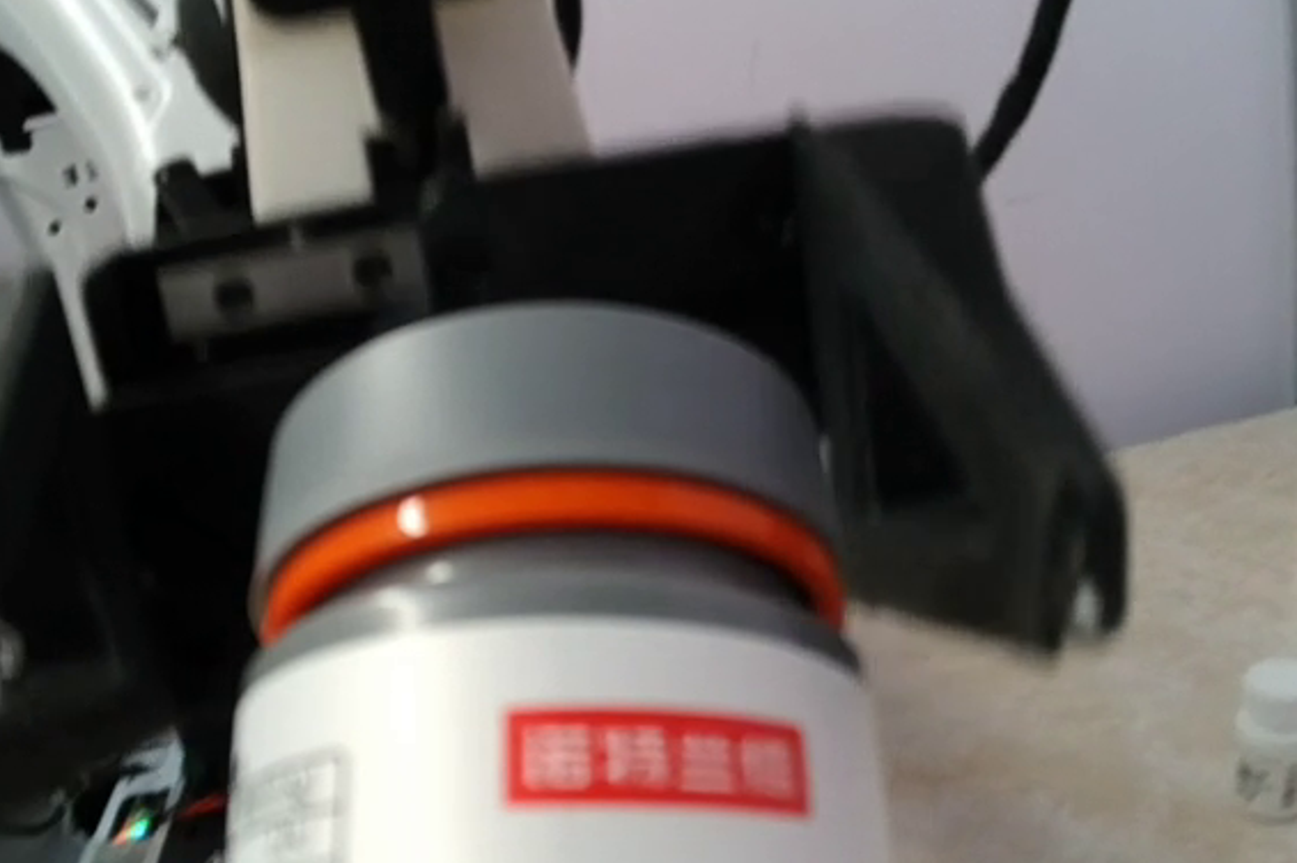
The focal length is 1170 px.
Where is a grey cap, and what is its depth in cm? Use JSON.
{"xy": [533, 384], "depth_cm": 8.3}
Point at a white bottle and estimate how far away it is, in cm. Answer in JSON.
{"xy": [1268, 689], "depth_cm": 40.0}
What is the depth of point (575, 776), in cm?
6.8
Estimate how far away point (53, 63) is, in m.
0.36
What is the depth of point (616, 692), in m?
0.07
